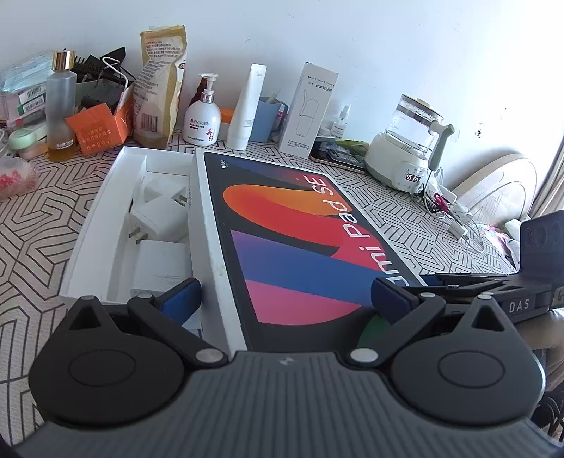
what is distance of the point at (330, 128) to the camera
69.8cm
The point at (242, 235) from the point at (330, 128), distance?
61.4cm
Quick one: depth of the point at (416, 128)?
55.7cm
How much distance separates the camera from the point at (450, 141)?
86.6cm
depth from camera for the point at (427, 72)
66.5cm
